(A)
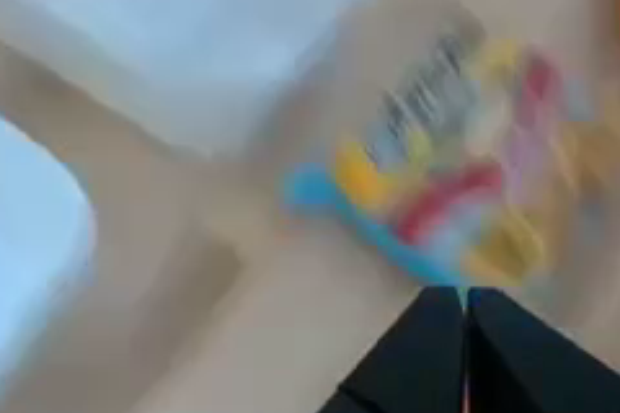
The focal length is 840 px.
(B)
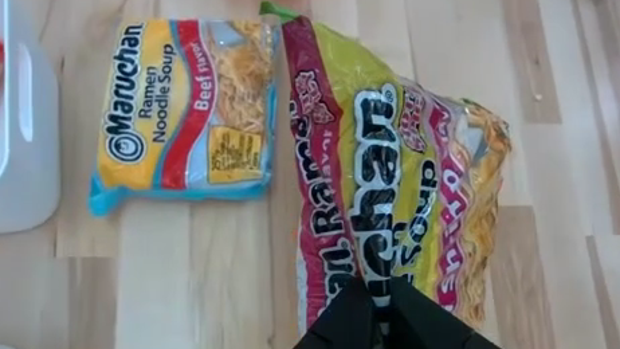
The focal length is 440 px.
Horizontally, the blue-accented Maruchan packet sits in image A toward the right.
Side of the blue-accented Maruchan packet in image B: left.
